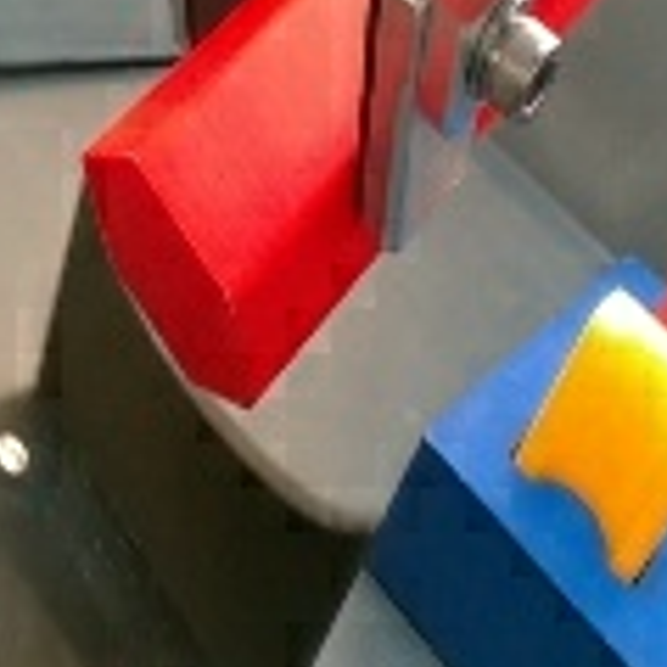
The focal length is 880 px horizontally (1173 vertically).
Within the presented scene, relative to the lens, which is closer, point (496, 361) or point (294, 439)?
point (294, 439)

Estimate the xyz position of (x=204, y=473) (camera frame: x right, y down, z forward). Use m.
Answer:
(-0.037, 0.030, 0.249)

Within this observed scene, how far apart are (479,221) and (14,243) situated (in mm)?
297

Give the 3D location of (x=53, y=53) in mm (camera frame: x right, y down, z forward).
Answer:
(-142, -107, 428)

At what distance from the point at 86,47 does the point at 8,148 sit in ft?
0.279

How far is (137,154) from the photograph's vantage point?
11.8 cm

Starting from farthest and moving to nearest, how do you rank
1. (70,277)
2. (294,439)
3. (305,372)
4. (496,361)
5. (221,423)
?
(496,361) > (305,372) > (294,439) > (70,277) > (221,423)

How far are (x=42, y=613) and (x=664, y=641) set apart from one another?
0.190 m

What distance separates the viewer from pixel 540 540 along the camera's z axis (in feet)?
0.951

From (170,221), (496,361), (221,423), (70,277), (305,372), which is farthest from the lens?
(496,361)

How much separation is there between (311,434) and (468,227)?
0.708ft

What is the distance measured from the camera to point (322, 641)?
0.237 meters

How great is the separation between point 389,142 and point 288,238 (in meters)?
0.018

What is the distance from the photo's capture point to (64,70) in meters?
0.440

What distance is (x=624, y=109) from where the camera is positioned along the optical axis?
594mm

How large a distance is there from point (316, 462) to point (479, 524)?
7.6 centimetres

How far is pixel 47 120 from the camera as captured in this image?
40.5 centimetres

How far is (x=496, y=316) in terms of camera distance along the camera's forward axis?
479mm

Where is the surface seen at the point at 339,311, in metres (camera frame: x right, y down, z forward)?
(0.002, -0.008, 0.417)

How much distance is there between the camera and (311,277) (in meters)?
0.130

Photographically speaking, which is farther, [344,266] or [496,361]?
[496,361]

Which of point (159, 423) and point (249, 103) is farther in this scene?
point (159, 423)

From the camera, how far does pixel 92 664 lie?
242 mm
